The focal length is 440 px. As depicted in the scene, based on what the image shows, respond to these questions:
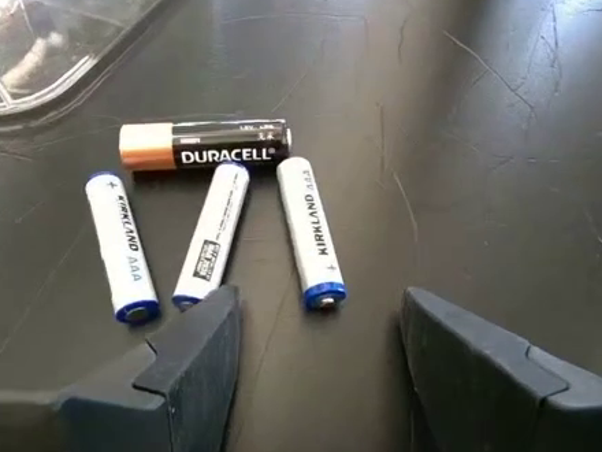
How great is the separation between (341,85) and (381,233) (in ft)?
0.201

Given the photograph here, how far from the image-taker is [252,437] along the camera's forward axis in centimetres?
9.3

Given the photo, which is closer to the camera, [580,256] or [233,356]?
[233,356]

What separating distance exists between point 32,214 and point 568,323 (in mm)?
145

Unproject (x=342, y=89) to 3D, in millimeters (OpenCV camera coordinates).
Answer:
(14, -47, 155)

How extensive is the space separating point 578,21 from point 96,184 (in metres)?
0.195

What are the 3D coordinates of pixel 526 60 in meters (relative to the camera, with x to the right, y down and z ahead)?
(0.084, -0.062, 0.169)

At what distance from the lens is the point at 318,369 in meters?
0.102

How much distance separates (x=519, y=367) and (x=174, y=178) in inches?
3.91

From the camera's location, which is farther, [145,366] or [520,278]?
[520,278]

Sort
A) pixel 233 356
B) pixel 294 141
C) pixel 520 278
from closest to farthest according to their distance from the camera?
pixel 233 356 < pixel 520 278 < pixel 294 141

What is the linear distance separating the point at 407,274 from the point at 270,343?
40mm

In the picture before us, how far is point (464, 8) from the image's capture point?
0.612ft

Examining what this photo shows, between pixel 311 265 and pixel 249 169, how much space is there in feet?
0.128

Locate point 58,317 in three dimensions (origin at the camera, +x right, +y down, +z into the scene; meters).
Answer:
(-0.059, 0.022, 0.104)

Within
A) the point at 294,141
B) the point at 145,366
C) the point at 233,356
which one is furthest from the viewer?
the point at 294,141

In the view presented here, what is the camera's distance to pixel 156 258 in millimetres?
115

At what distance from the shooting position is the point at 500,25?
18.1cm

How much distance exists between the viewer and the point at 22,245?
11.4 centimetres

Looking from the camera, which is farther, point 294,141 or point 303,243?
point 294,141

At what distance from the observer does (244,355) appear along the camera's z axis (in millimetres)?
103

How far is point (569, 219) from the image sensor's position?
0.426 ft

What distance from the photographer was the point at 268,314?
0.109 meters
